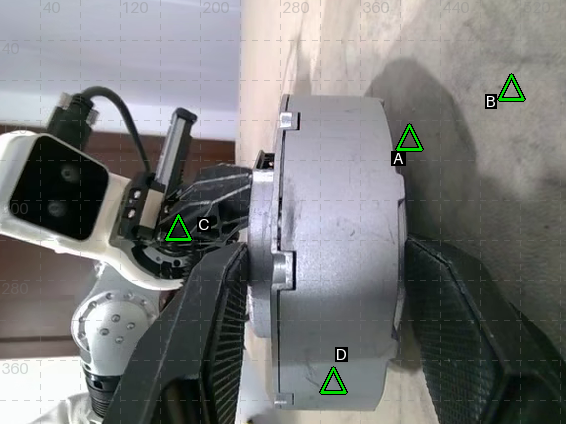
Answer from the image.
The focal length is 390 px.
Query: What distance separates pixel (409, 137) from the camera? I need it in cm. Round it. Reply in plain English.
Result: The camera is 12 cm from pixel (409, 137).
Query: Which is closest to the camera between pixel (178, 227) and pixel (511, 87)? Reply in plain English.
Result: I'd say pixel (511, 87).
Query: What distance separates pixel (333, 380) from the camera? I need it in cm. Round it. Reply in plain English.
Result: About 10 cm.
